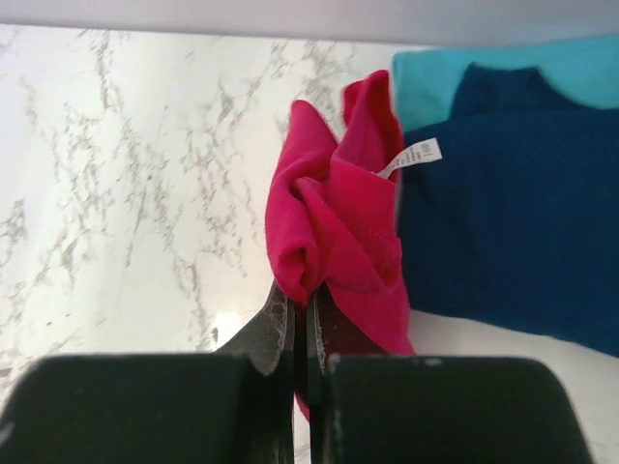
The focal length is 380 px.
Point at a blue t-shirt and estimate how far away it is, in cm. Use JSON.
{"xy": [508, 227], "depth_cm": 29.4}
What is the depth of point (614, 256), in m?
0.28
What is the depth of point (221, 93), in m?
0.41
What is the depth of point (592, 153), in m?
0.29
